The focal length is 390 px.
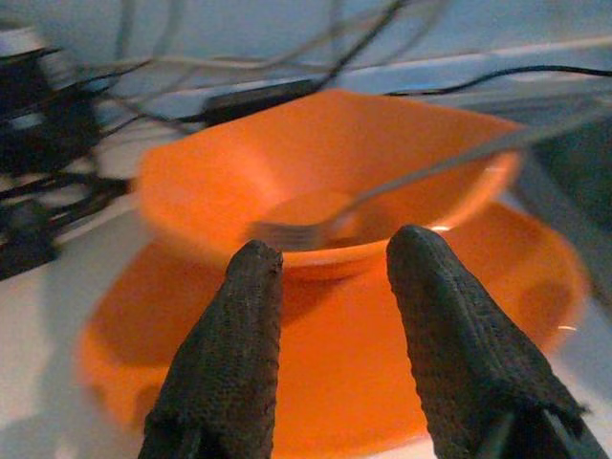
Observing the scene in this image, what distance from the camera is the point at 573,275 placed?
0.567 feet

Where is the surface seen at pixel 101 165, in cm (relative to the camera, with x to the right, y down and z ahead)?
(-21.5, -6.9, 39.7)

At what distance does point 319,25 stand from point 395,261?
0.383 meters

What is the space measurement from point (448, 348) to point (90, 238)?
0.295 metres

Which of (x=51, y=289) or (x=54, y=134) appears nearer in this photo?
(x=51, y=289)

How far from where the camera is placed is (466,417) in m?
0.061

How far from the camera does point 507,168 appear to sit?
0.175m

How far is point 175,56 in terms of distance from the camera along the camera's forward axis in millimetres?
442

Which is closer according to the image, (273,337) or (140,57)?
(273,337)

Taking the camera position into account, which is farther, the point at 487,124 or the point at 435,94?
the point at 435,94

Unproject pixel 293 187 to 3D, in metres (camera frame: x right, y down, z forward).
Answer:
(-0.011, -0.030, 0.262)

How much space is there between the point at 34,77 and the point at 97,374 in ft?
1.189

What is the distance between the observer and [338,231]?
23.9 centimetres

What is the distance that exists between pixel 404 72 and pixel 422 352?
0.416m

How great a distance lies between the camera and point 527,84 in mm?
421

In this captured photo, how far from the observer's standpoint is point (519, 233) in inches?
8.10

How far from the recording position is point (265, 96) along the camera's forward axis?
42.5 cm

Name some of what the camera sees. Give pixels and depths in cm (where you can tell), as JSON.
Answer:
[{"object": "metal fork", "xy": [428, 172]}, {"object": "flat orange plate", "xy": [382, 373]}, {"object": "deep orange plastic bowl", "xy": [325, 172], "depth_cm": 26.6}]
